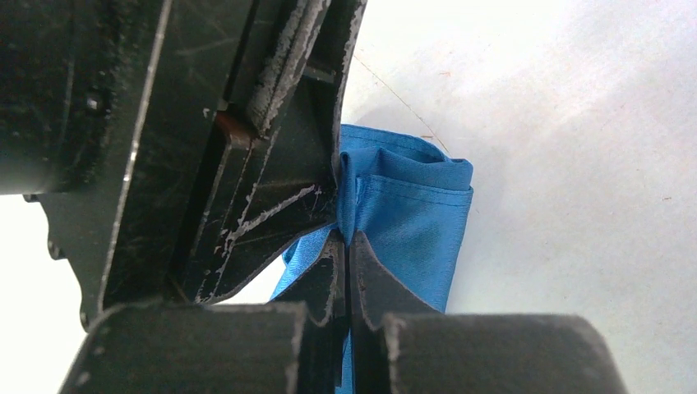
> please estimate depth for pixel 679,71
174 mm
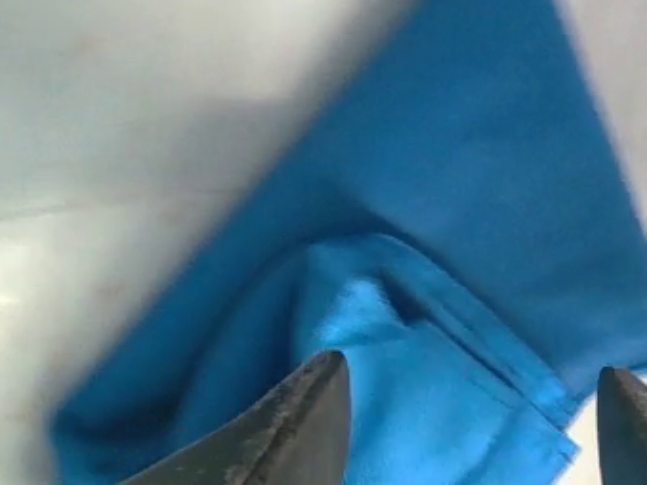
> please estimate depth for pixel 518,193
224 mm
